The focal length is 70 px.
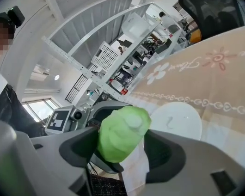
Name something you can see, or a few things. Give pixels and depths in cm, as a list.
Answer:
- plate (178, 119): 14.1 cm

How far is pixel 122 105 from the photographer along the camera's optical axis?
0.148 m

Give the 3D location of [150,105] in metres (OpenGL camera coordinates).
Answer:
(0.115, -0.032, -0.273)

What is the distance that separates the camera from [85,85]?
5.853m

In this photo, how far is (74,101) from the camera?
5.744 metres

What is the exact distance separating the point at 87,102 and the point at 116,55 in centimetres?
638.3

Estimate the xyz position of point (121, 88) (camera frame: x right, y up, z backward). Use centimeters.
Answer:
(-1.5, 12.2, -89.2)

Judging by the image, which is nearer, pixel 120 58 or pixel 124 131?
pixel 124 131

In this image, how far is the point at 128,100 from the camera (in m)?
0.534

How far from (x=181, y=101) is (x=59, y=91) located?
25.293ft

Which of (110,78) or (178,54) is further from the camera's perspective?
(110,78)

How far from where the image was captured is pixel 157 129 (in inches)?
6.82

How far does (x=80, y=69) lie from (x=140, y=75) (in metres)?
0.833

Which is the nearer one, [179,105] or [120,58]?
[179,105]

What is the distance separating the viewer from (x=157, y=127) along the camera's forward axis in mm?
178

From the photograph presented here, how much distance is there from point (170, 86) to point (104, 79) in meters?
0.506

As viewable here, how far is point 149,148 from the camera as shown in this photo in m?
0.071

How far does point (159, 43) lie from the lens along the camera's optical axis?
1617 mm
